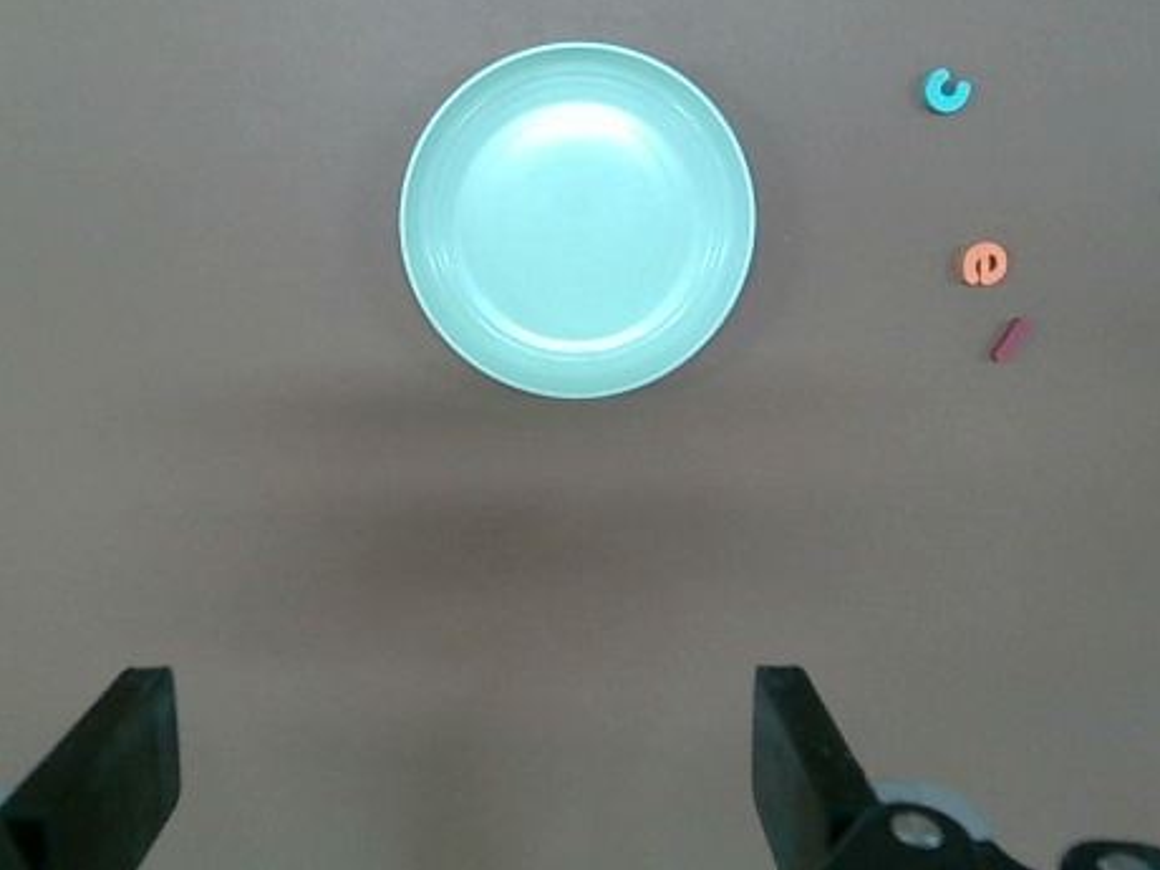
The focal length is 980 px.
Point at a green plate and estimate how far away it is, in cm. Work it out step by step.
Position in the image: (576, 218)
Edge pixels: (399, 221), (757, 221)
Apparent span = 757 − 399 = 358 px
Real span ≈ 19.7 cm
Depth = focal length × real span / apparent span = 980 × 19.7 / 358 = 53.9 cm
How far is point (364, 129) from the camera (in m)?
0.558
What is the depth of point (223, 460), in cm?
58.7
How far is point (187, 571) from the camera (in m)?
0.597
